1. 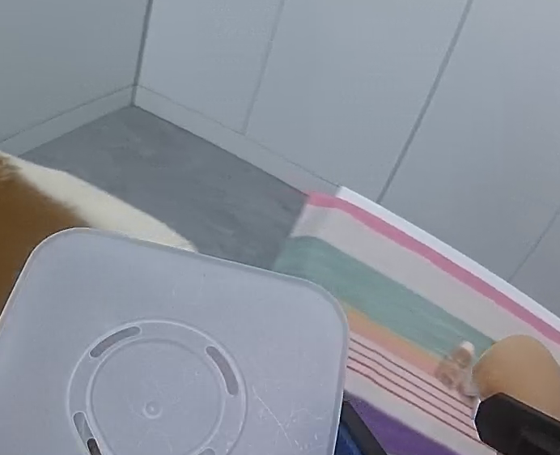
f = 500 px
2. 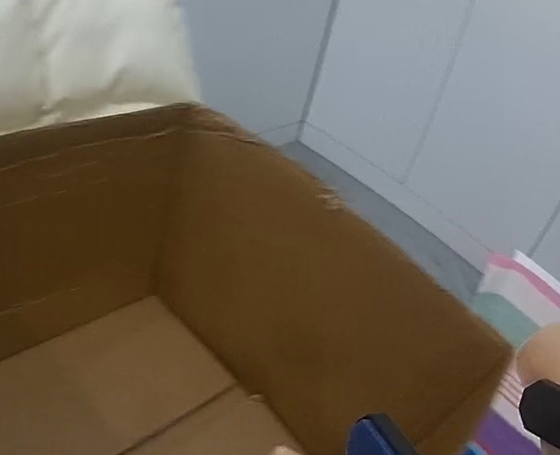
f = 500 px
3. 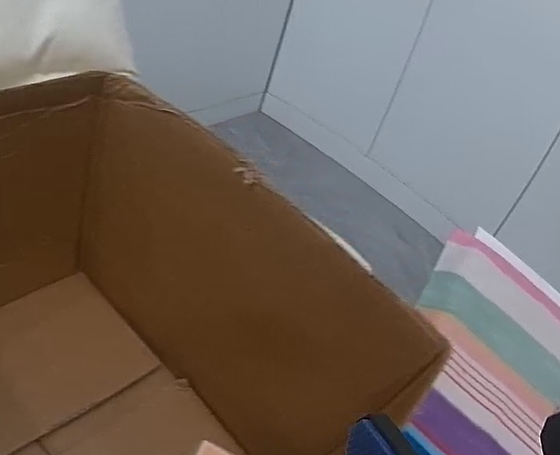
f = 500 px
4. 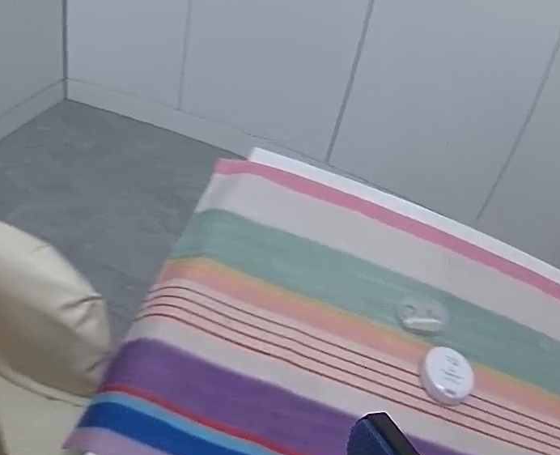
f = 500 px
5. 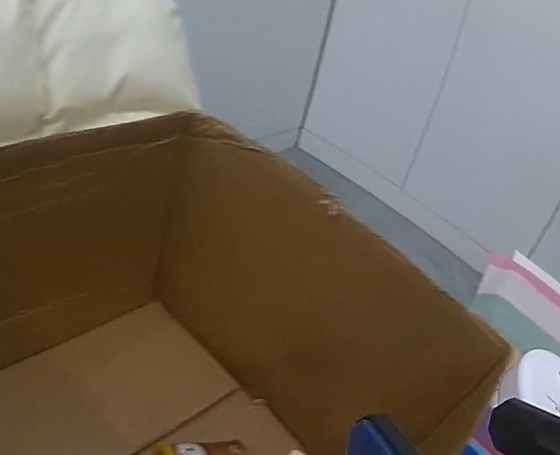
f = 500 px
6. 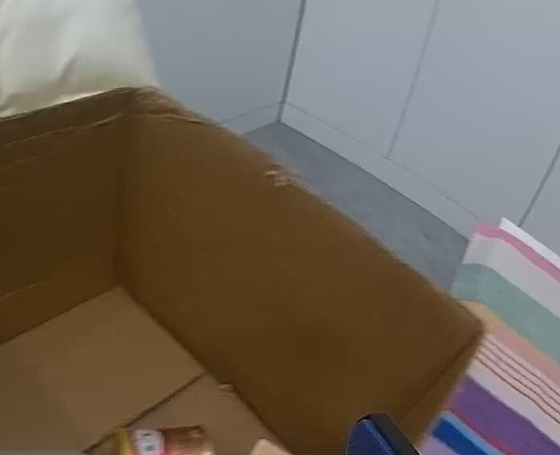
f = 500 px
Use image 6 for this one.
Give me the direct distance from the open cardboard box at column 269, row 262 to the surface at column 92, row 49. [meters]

0.30

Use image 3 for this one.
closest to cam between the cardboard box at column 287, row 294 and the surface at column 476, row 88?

cardboard box at column 287, row 294

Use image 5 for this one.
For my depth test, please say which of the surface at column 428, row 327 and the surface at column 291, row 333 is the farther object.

surface at column 291, row 333

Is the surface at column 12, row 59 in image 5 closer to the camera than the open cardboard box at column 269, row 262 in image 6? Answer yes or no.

no

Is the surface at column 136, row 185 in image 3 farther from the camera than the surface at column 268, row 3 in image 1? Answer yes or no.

no

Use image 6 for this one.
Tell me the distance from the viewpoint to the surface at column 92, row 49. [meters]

0.46

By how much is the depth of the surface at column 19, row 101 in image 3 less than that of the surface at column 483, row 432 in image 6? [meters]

0.12

